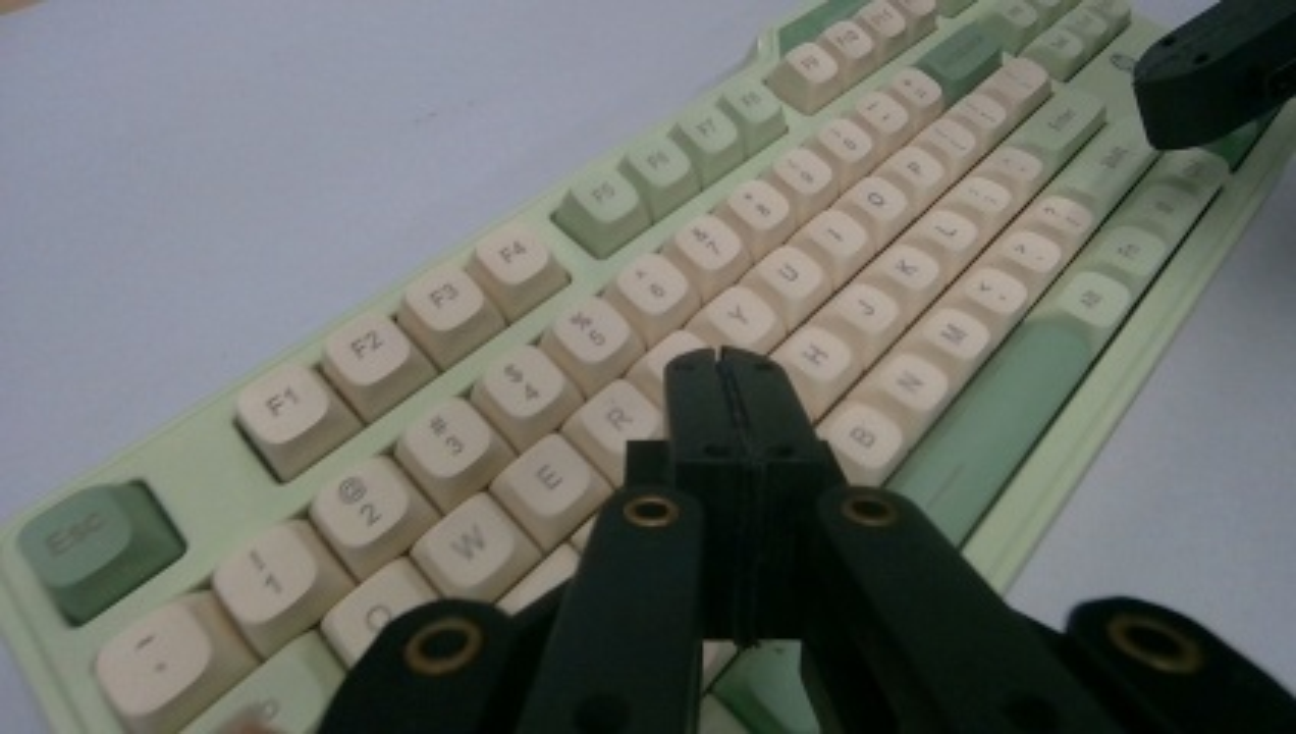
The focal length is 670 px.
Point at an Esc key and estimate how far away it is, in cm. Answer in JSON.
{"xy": [93, 542], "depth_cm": 11.3}
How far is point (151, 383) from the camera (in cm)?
17.5
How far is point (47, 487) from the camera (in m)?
0.158
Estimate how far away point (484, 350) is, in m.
0.148
